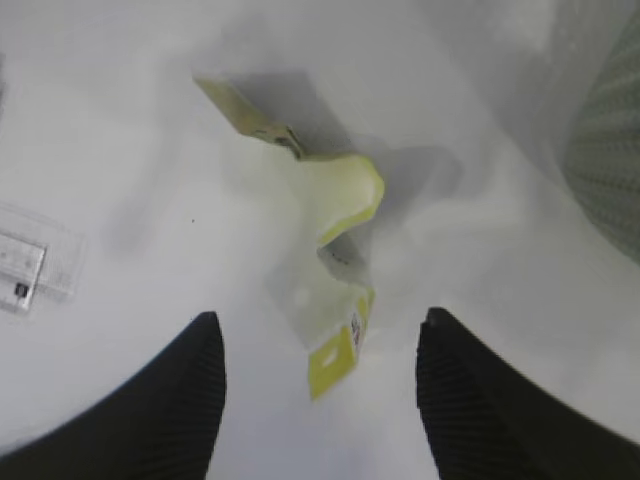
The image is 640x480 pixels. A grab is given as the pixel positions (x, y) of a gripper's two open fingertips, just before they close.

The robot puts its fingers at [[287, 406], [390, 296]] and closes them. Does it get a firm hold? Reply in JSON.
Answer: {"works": true}

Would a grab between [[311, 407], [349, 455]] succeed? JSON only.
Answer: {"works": false, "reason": "misses"}

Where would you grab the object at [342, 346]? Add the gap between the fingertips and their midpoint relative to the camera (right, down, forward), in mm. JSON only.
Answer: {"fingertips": [[310, 319], [366, 378]], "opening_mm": 32, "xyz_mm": [7, 50, 190]}

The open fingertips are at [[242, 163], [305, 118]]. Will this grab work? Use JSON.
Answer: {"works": true}

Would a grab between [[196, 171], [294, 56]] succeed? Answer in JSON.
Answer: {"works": true}

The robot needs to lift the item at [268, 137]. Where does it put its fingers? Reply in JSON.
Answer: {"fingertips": [[246, 179], [320, 116]]}

